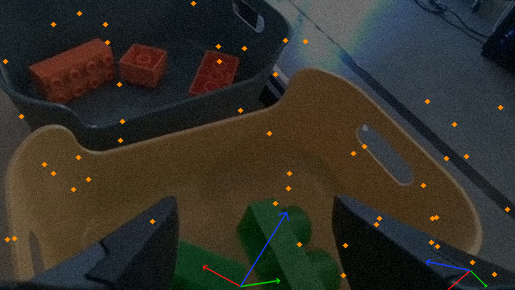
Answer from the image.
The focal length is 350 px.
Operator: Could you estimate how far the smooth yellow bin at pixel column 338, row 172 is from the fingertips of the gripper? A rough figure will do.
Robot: approx. 0.16m
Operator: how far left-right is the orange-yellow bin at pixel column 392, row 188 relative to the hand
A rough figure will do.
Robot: right: 0.09m
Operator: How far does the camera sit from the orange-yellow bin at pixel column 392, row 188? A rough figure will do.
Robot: approx. 0.21m
